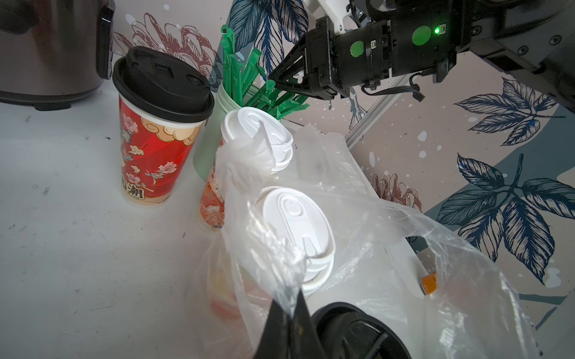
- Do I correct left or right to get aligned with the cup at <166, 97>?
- Horizontally, the cup at <166, 97> is offset from the gripper to the left.
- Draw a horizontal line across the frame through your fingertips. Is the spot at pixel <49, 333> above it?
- No.
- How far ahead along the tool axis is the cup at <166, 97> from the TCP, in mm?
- The approach-axis offset between the TCP and the cup at <166, 97> is 125 millimetres.
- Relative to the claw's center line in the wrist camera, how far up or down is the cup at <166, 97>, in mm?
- In the gripper frame, the vertical correction needed to align with the cup at <166, 97> is 65 millimetres up.
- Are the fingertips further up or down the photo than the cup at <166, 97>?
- In the photo, the fingertips appear further down.
